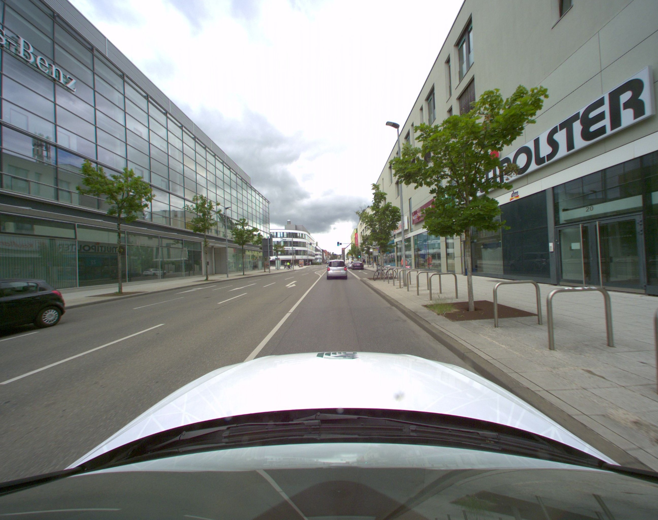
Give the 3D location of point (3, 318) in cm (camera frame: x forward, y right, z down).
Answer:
(609, -816, 147)

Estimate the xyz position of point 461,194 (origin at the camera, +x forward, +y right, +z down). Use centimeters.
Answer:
(631, 328, -162)

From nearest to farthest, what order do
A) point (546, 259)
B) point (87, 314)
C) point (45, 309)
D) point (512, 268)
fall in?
point (45, 309), point (87, 314), point (546, 259), point (512, 268)

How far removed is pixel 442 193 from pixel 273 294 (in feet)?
26.7

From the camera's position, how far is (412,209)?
26.6 m

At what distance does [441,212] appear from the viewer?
6.70 m

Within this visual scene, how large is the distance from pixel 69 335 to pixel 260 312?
4509 mm

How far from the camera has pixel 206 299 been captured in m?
11.2

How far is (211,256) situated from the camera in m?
36.6

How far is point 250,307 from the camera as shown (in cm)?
836

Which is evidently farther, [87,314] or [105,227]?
[105,227]

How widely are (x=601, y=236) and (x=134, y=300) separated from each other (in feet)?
68.0

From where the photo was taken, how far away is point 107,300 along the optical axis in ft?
39.4

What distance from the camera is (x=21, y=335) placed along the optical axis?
633 centimetres

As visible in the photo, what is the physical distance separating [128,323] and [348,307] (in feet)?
20.7

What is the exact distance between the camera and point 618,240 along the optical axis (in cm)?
939

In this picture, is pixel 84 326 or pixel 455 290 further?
pixel 455 290

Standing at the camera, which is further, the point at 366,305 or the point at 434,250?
the point at 434,250

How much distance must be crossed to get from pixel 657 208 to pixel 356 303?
31.9 ft

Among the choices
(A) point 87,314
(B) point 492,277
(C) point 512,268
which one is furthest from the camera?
(B) point 492,277

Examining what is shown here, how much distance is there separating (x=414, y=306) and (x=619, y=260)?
8890mm

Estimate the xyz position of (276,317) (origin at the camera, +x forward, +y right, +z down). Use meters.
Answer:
(6.58, -1.52, 1.56)

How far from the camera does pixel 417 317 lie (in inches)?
235
